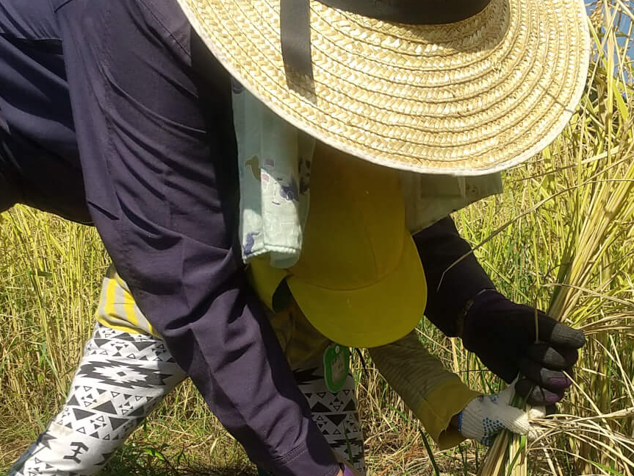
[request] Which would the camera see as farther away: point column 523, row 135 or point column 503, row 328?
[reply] point column 503, row 328
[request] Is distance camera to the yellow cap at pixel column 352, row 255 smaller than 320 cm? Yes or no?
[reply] yes
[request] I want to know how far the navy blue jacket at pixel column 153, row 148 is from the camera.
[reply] 115.1 cm
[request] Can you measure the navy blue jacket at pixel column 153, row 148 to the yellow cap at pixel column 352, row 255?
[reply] 26.3 cm
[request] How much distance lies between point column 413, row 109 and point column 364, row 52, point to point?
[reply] 7.0 cm
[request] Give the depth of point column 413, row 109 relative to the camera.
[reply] 110.6 cm
